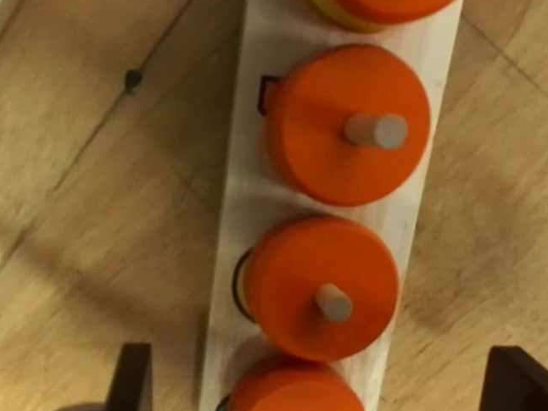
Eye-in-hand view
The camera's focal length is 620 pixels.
Tell me the width of the orange token at pixel 349,109 in the real world.
3.7 cm

